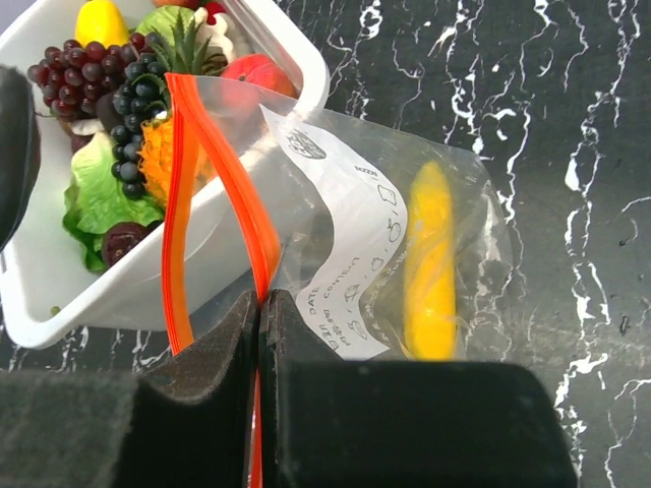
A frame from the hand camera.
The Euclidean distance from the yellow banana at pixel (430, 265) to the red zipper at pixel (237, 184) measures twenty-two centimetres.
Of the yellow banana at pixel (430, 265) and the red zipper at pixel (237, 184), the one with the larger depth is the yellow banana.
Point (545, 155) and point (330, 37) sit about twenty-six centimetres from each other.
